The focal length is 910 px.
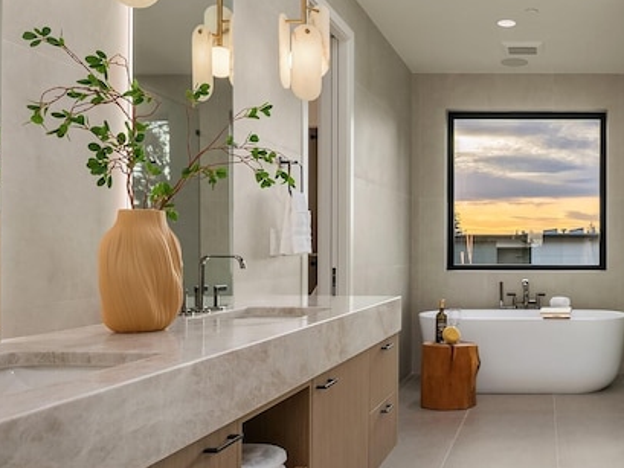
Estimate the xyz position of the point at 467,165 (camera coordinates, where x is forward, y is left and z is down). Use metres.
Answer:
(7.61, -1.32, -0.58)

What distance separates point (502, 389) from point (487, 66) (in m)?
2.59

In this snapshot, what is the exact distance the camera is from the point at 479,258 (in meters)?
7.57

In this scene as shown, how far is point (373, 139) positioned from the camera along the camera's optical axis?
19.1ft

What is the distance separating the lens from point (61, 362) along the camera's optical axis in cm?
194

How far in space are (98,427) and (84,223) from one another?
1112mm

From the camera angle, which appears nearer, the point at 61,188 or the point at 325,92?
the point at 61,188

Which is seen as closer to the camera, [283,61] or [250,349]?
[250,349]

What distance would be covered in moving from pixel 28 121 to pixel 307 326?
0.92m

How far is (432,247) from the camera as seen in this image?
7.50m

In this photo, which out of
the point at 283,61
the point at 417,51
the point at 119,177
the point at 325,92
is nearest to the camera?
the point at 119,177

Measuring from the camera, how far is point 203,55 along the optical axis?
124 inches

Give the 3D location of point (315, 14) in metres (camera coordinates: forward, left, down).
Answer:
(3.61, -0.01, -0.88)

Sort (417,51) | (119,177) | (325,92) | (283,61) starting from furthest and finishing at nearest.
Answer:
(417,51) → (325,92) → (283,61) → (119,177)

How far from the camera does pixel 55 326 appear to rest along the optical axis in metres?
2.33

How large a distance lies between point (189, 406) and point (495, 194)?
6.14m

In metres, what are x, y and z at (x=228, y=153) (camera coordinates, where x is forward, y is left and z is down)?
(3.35, 0.31, -0.30)

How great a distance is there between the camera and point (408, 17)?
5.65 metres

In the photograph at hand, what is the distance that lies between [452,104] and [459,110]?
86 millimetres

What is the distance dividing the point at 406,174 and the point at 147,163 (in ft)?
16.1

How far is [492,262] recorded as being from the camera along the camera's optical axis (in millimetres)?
7560

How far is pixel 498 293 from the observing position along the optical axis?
7.41m

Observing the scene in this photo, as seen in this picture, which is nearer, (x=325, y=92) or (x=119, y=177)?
(x=119, y=177)
